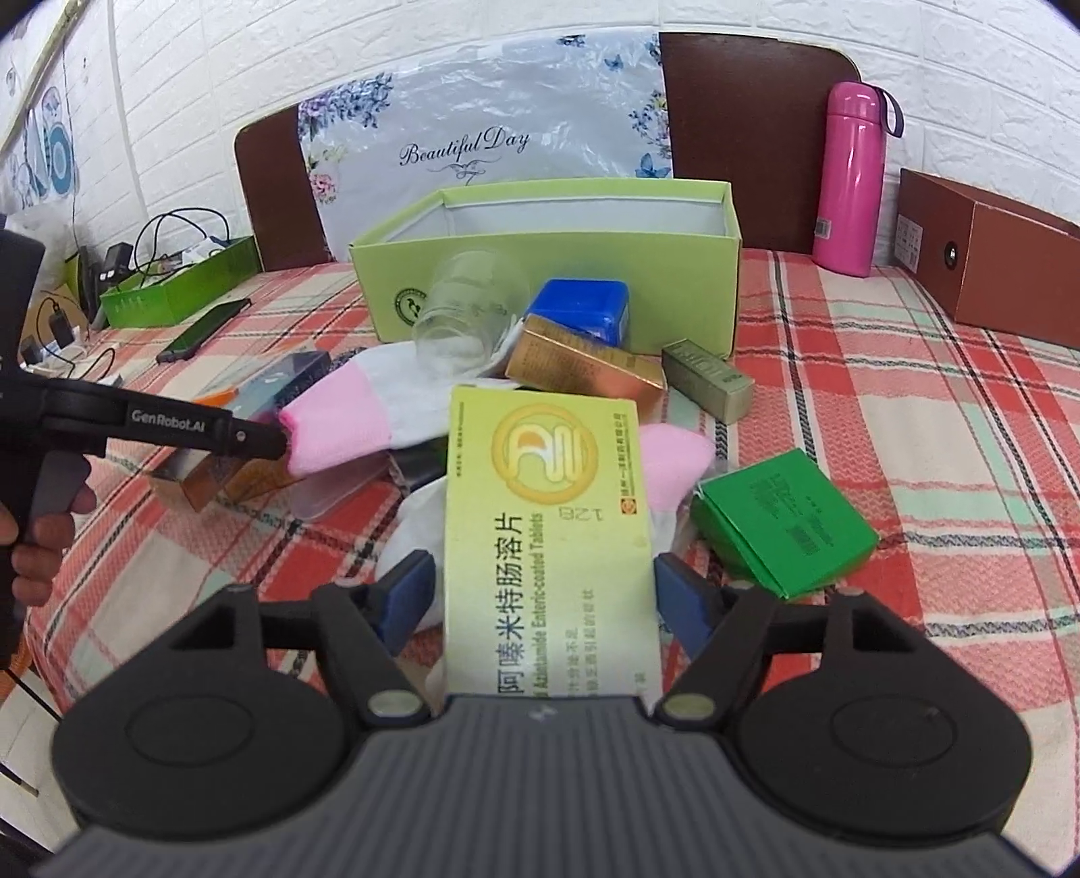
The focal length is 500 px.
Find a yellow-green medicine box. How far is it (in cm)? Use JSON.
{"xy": [547, 526], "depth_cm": 13.3}
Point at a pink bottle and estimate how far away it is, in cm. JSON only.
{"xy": [854, 175], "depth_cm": 35.5}
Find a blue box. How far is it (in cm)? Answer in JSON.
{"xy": [586, 307], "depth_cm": 27.9}
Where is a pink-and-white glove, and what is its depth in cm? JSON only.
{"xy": [351, 419], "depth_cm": 24.6}
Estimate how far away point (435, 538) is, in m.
0.178
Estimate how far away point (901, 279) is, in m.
0.386
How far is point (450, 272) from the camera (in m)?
0.323
